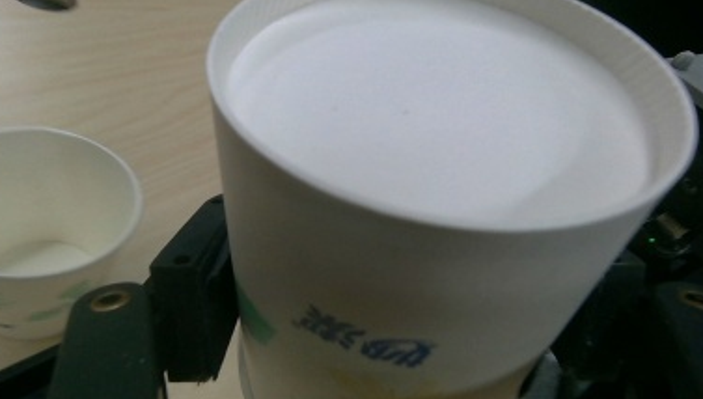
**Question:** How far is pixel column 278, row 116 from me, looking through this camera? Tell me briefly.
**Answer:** Close to 2.4 inches.

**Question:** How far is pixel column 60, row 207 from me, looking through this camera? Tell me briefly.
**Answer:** Close to 7.8 inches.

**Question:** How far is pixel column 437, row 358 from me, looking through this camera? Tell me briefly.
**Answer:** Close to 2.3 inches.

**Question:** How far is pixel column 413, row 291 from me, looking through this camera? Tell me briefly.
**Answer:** Close to 1.9 inches.

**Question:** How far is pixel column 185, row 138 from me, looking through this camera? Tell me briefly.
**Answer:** Close to 12.3 inches.

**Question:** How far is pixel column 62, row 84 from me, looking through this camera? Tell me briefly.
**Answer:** Close to 11.2 inches.

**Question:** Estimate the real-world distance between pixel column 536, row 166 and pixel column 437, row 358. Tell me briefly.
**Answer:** It's about 1.2 inches.

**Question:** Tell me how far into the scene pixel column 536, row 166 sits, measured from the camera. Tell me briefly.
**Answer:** Looks like 2.3 inches.

